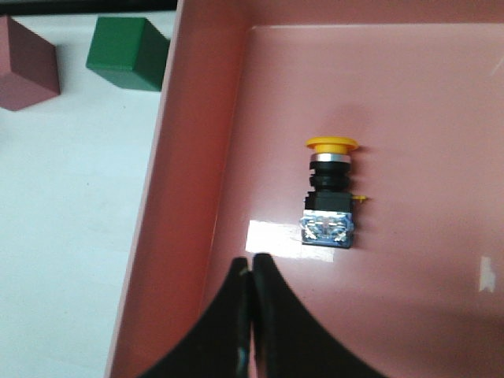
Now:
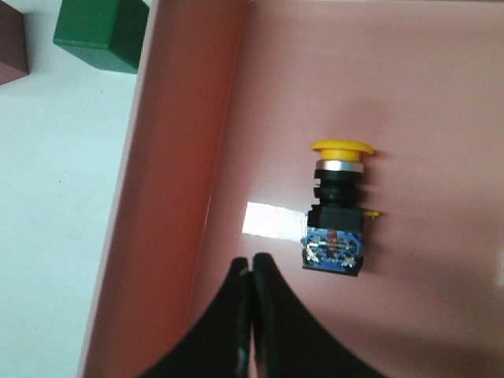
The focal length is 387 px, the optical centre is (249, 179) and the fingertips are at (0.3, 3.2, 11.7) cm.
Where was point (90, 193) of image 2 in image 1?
[115, 193]
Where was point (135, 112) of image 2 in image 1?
[162, 116]
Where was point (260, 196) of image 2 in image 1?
[263, 190]
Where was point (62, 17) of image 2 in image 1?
[94, 46]
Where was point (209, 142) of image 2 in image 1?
[218, 147]
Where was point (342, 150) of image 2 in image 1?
[332, 144]
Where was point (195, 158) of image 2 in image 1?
[207, 160]
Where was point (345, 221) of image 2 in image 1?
[336, 203]
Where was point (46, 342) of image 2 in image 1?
[79, 326]
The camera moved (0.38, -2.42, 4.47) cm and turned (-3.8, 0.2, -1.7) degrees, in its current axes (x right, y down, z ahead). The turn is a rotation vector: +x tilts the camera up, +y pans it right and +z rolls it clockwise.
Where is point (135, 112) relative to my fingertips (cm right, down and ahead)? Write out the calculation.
In image 1: (162, 116)
Lens distortion: small
Without the rotation = (162, 116) rotated by (3.8, -0.2, 1.7) degrees = (162, 87)
Disparity in x = 162 − 135 = 27 px
Pixels from centre = 162 − 249 = -87 px
Depth = (focal length × move right − pixels from centre × move ahead) ÷ disparity = (387 × 0.38 − (-87) × 4.47) ÷ 27 = (147.06 − (-388.89)) ÷ 27 = 535.95 ÷ 27 = 19.9 cm
Right of the camera = (x − centre x) × depth ÷ focal length = (135 − 249) × 19.9 ÷ 387 = -5.9 cm
Down from the camera = (y − centre y) × depth ÷ focal length = (112 − 179) × 19.9 ÷ 387 = -3.4 cm
Offset = (right, down, depth) − fingertips = (-5.9, -3.4, 19.9) − (0.3, 3.2, 11.7) = (-6.2, -6.6, 8.2) cm
Is that point where the fingertips would close? no
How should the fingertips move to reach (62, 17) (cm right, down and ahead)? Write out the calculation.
In image 1: (94, 46)
Lens distortion: small
Without the rotation = (94, 46) rotated by (3.8, -0.2, 1.7) degrees = (93, 12)
Disparity in x = 93 − 62 = 31 px
Pixels from centre = 93 − 249 = -156 px
Depth = (focal length × move right − pixels from centre × move ahead) ÷ disparity = (387 × 0.38 − (-156) × 4.47) ÷ 31 = (147.06 − (-697.32)) ÷ 31 = 844.38 ÷ 31 = 27.2 cm
Right of the camera ≈ -13.0 cm
Down from the camera ≈ -11.3 cm
Offset = (right, down, depth) − fingertips = (-13.0, -11.3, 27.2) − (0.3, 3.2, 11.7) = (-13.3, -14.5, 15.5) cm
Is that point where the fingertips would close? no
